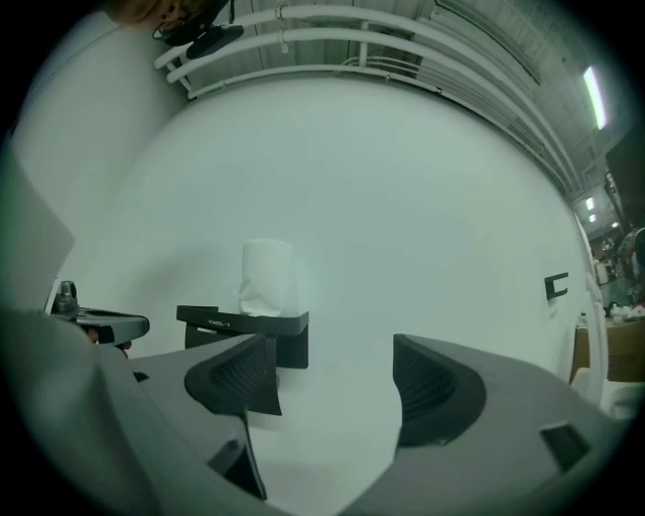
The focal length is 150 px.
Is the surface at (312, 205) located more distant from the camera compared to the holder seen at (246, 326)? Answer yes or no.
yes
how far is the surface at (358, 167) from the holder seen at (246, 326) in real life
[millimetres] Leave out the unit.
404
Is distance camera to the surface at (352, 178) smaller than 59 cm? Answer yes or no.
yes
